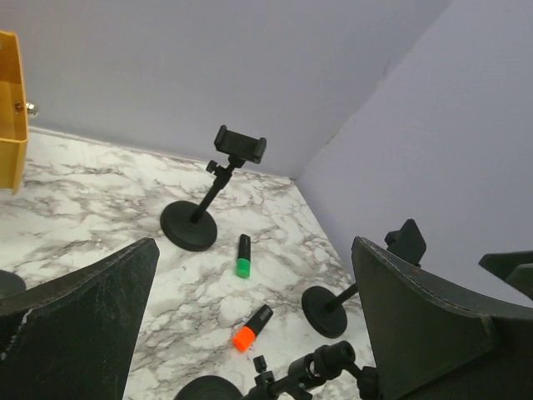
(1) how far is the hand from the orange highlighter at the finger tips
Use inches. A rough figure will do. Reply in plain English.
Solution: Straight-line range from the fingertips to the orange highlighter: 17 inches.
